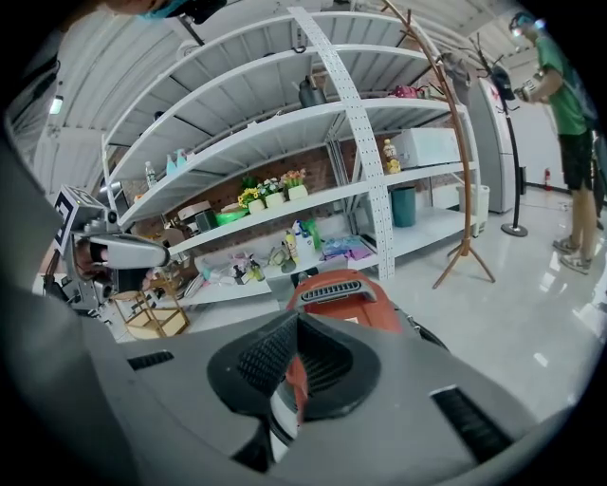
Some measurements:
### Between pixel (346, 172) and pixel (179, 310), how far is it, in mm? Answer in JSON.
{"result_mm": 1842}

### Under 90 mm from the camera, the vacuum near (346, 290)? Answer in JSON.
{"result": false}

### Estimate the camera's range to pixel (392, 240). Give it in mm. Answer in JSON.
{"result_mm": 749}

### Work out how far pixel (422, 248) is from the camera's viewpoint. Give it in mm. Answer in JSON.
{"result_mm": 968}

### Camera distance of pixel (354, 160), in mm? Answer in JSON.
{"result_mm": 1182}

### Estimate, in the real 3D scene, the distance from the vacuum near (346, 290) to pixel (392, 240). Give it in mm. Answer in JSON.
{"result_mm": 697}

